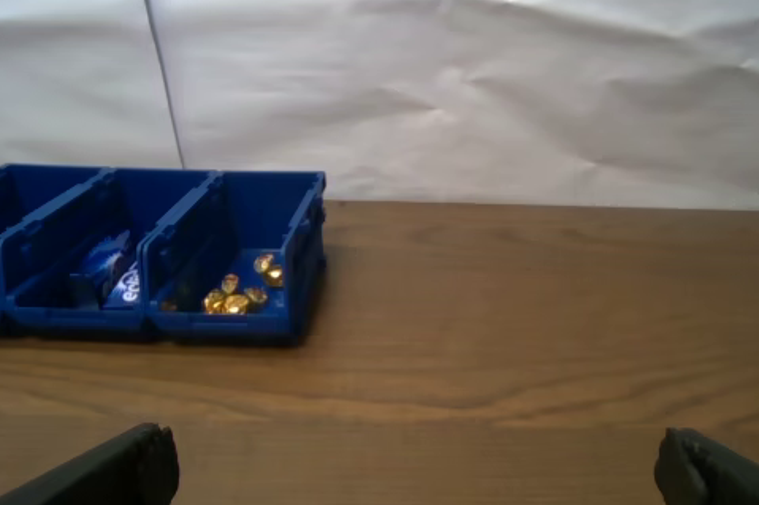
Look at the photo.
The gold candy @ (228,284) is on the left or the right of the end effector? Left.
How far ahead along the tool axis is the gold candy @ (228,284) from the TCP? 288mm.
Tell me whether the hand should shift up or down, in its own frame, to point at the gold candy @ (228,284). Down.
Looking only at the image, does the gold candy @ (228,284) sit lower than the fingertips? No.
